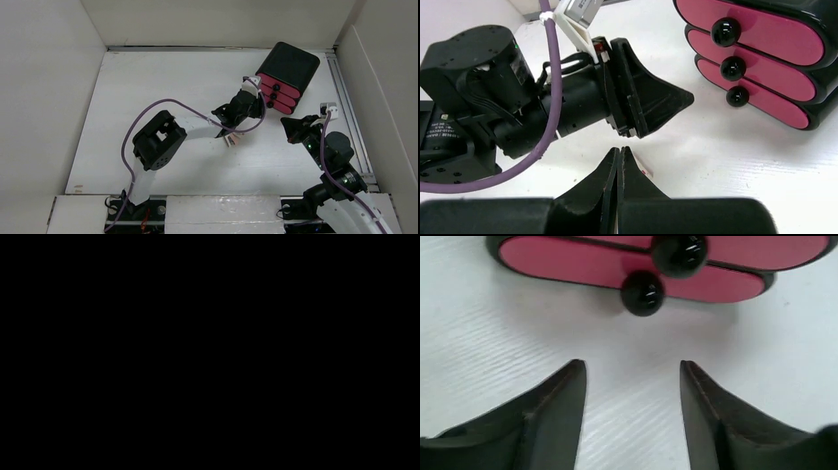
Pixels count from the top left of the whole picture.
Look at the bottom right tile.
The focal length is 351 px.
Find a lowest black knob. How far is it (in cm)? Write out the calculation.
Location: (642, 293)
Opposite edges: (626, 277), (659, 309)
Size in the image = sqrt((659 - 626)^2 + (309 - 277)^2) = 46 px
Actual size: about 2.8 cm
Depth = focal length * actual size / size in the image = 351 * 2.8 / 46 = 21.4 cm
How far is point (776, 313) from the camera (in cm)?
30.5
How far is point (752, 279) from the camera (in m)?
0.236
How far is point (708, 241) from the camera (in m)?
0.178
